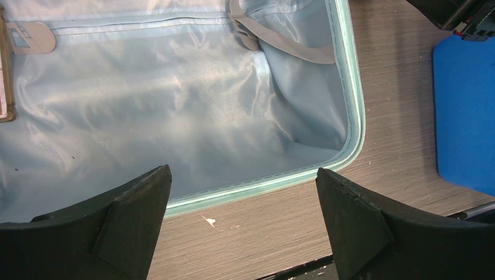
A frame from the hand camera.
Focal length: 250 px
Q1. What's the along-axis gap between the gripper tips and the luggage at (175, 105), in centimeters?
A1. 15.9 cm

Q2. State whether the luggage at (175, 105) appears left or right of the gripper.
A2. left

